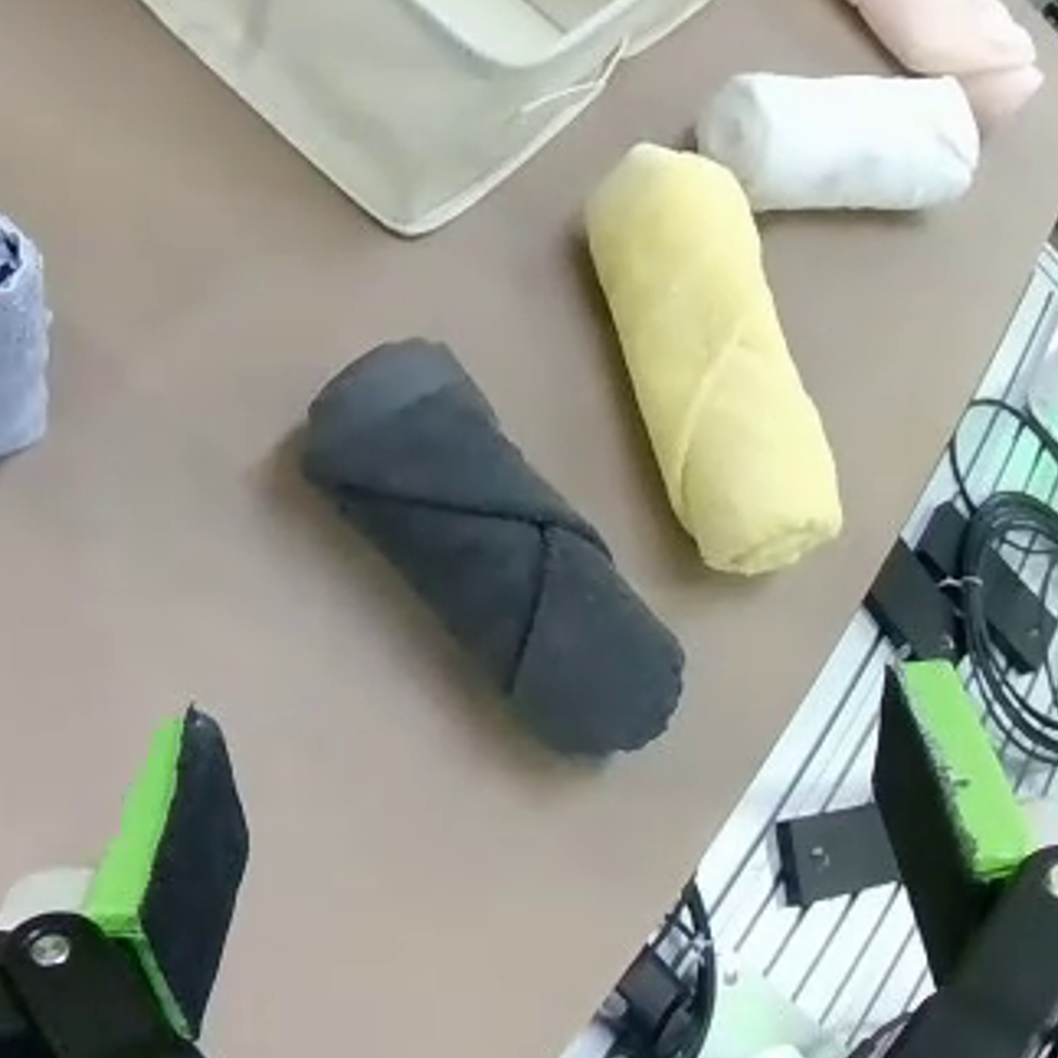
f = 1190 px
Q: Would a 20 cm slot accommodate the dark grey roll widthwise? (Y/N)
A: Y
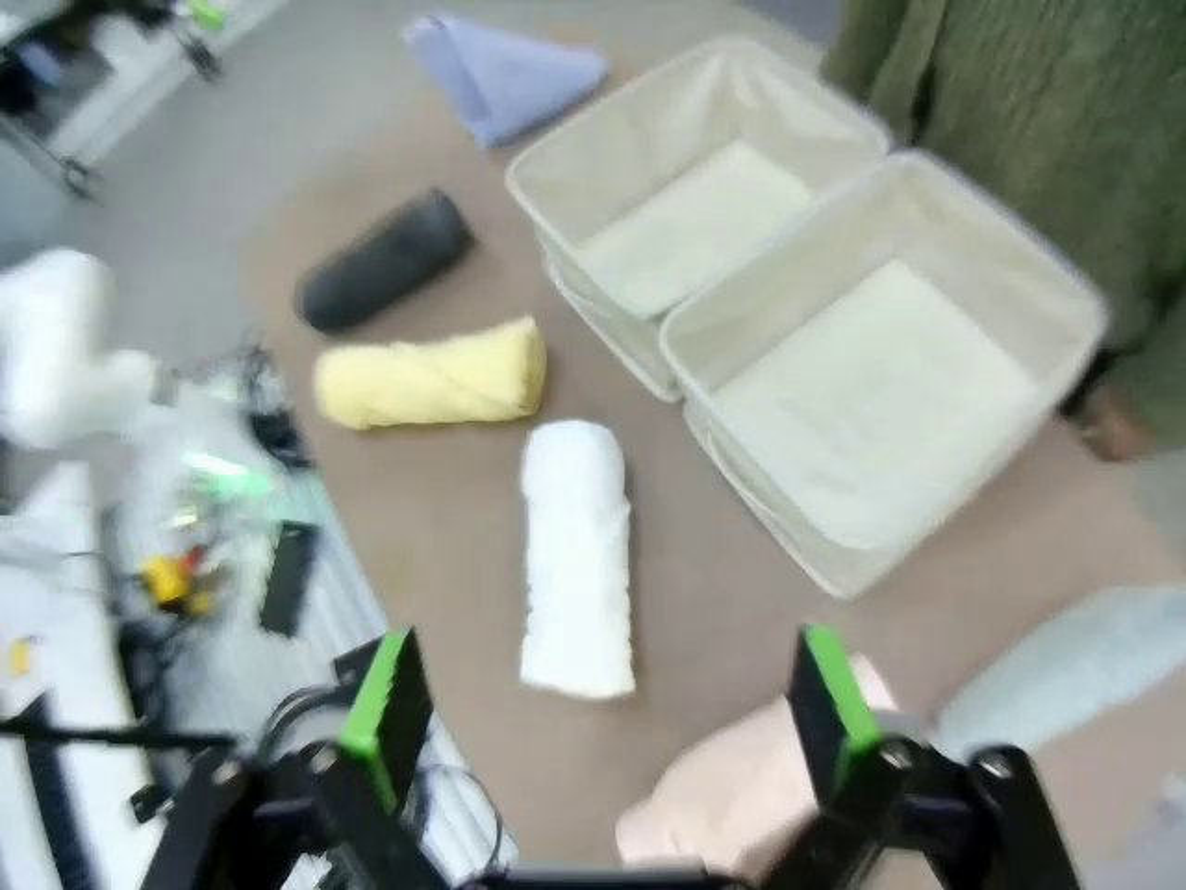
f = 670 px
Q: Would a 12 cm slot accommodate the white roll widthwise? (Y/N)
A: Y
